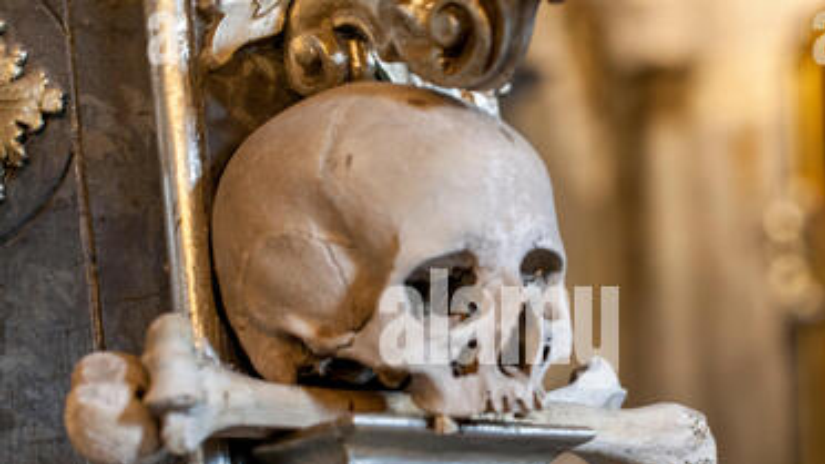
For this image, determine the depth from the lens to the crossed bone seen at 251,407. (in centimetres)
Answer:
Approximately 113.6 cm.
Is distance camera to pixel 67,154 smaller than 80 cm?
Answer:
No.
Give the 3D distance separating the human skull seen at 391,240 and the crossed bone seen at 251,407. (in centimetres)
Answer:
Approximately 10.8 cm.
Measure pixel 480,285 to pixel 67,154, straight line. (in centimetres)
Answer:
Approximately 25.1 cm.
